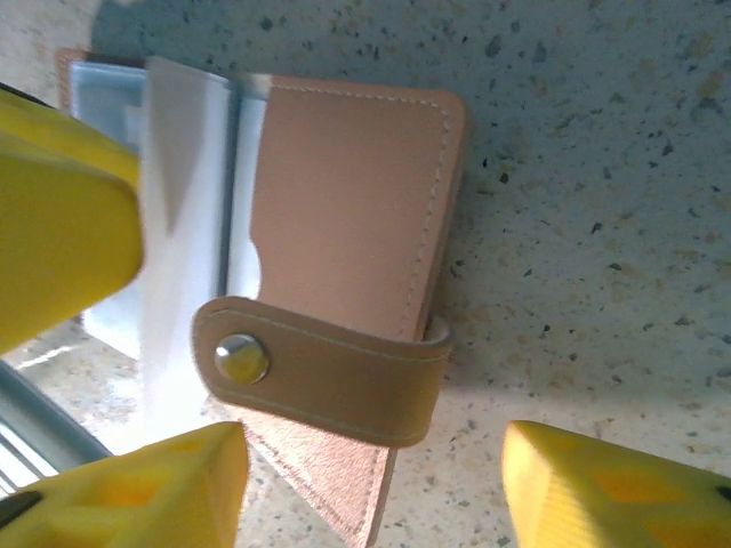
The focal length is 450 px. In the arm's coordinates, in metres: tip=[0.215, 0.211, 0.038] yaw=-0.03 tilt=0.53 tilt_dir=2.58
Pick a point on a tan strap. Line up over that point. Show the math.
Tan strap: at (321, 370)
Spot straight below the gripper: (426, 386)
Error right in the picture ≈ -0.003 m
Error up in the picture ≈ 0.022 m
Picture right, in the arm's axes = (cos(yaw), sin(yaw)) = (cos(-0.03), sin(-0.03)) = (1.000, -0.030)
Picture up, in the arm's axes = (-sin(yaw), cos(yaw)) = (0.030, 1.000)
Move = error right * picture right + error up * picture up = -0.003 * (1.000, -0.030) + 0.022 * (0.030, 1.000) = (-0.002, 0.022) m
Goal = tip + move = (0.215, 0.211) + (-0.002, 0.022) = (0.213, 0.233) m
Distance to move = sqrt((-0.002)^2 + 0.022^2) = 0.022 m
Lined up before the move (within 0.02 m)? 0.022 >= 0.02, so no
